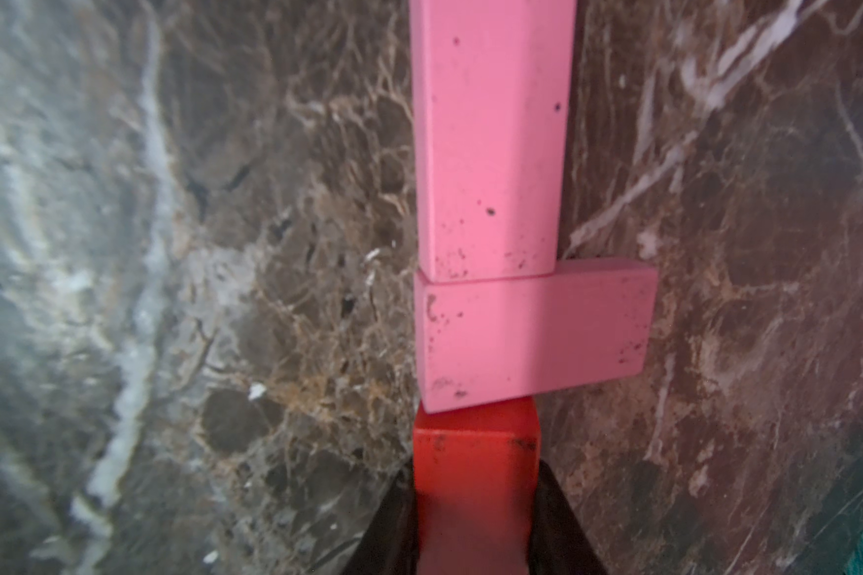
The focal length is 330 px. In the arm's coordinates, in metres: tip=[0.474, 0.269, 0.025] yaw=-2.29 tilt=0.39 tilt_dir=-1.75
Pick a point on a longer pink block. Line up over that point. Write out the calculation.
Longer pink block: pixel (491, 132)
Spot straight below the gripper: (471, 476)
Offset right in the picture ≈ 0.000 m
Offset up in the picture ≈ 0.084 m
Picture right, in the arm's axes = (cos(yaw), sin(yaw)) = (cos(-2.29), sin(-2.29)) = (-0.659, -0.752)
Picture up, in the arm's axes = (-sin(yaw), cos(yaw)) = (0.752, -0.659)
Move = offset right * picture right + offset up * picture up = 0.000 * (-0.659, -0.752) + 0.084 * (0.752, -0.659) = (0.063, -0.055) m
Target = tip + move = (0.474, 0.269) + (0.063, -0.055) = (0.537, 0.214) m
Length of the move = sqrt(0.063^2 + (-0.055)^2) = 0.084 m
Lined up before moving (within 0.02 m)? 0.084 >= 0.02, so no
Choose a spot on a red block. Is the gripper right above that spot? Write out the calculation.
Red block: pixel (476, 443)
Spot straight below the gripper: (471, 476)
Offset right in the picture ≈ -0.004 m
Offset up in the picture ≈ 0.022 m
Picture right, in the arm's axes = (cos(yaw), sin(yaw)) = (cos(-2.29), sin(-2.29)) = (-0.659, -0.752)
Picture up, in the arm's axes = (-sin(yaw), cos(yaw)) = (0.752, -0.659)
Move = offset right * picture right + offset up * picture up = -0.004 * (-0.659, -0.752) + 0.022 * (0.752, -0.659) = (0.019, -0.011) m
Target = tip + move = (0.474, 0.269) + (0.019, -0.011) = (0.493, 0.258) m
Length of the move = sqrt(0.019^2 + (-0.011)^2) = 0.022 m
Lined up (within 0.02 m)? 0.022 >= 0.02, so no
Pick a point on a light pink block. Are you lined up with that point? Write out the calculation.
Light pink block: pixel (533, 330)
Spot straight below the gripper: (471, 476)
Offset right in the picture ≈ 0.011 m
Offset up in the picture ≈ 0.043 m
Picture right, in the arm's axes = (cos(yaw), sin(yaw)) = (cos(-2.29), sin(-2.29)) = (-0.659, -0.752)
Picture up, in the arm's axes = (-sin(yaw), cos(yaw)) = (0.752, -0.659)
Move = offset right * picture right + offset up * picture up = 0.011 * (-0.659, -0.752) + 0.043 * (0.752, -0.659) = (0.025, -0.037) m
Target = tip + move = (0.474, 0.269) + (0.025, -0.037) = (0.499, 0.232) m
Length of the move = sqrt(0.025^2 + (-0.037)^2) = 0.045 m
Lined up (within 0.02 m)? 0.045 >= 0.02, so no
